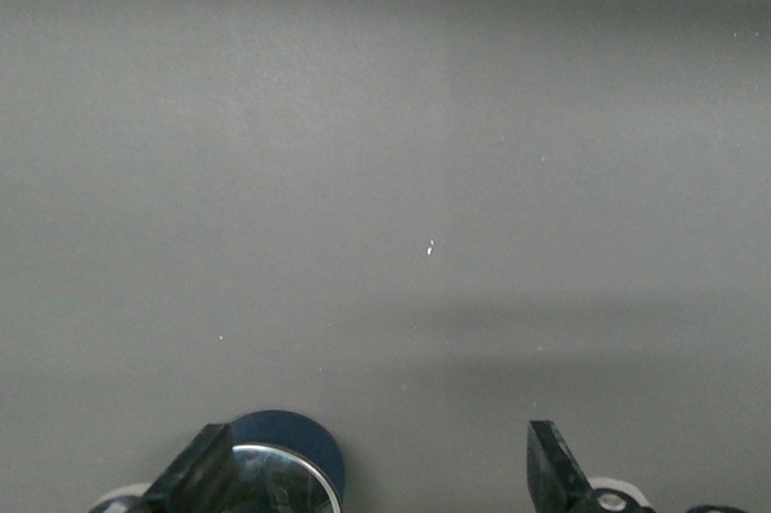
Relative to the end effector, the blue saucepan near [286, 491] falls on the left.
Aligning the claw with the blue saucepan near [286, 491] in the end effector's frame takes 11cm left and 18cm down.
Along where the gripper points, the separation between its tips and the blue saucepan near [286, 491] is 30cm.
